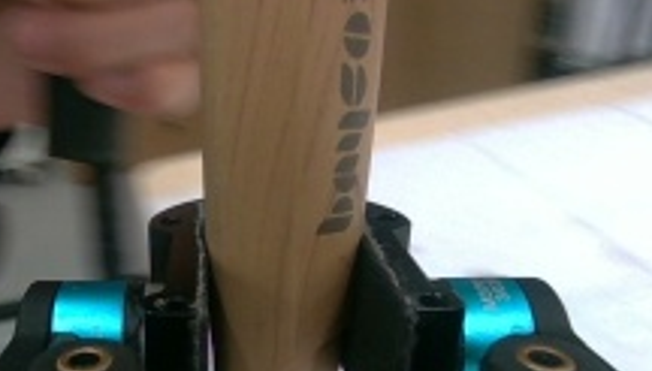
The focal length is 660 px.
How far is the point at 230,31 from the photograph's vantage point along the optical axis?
8.0cm

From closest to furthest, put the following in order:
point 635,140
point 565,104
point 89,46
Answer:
point 89,46 < point 635,140 < point 565,104

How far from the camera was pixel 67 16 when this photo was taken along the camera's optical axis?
0.15 metres

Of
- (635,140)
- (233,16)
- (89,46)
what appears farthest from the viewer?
(635,140)

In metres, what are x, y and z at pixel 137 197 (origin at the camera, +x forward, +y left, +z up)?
(0.509, 0.150, -0.009)

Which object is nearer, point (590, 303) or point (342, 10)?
point (342, 10)

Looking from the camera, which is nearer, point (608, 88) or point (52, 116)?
point (52, 116)

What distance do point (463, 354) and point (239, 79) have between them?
4.3cm

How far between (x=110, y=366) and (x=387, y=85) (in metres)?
2.00

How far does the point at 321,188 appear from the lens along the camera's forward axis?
0.09m

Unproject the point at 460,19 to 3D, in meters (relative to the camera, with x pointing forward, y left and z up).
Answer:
(2.029, -0.373, 0.475)

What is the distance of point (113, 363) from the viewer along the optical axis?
6.4 cm

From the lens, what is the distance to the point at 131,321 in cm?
7.7

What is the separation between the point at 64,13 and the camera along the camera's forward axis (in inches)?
5.86

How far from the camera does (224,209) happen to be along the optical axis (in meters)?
0.09

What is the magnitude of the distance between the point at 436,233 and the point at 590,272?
8.5 centimetres

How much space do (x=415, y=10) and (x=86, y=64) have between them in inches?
74.15

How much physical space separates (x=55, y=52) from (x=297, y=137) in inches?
3.68

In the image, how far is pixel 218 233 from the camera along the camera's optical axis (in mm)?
90

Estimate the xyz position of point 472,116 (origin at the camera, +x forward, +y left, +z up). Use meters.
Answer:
(0.582, -0.118, 0.057)

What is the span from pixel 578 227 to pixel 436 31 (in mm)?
1671

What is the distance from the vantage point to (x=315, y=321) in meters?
0.09

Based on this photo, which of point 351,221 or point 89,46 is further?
point 89,46
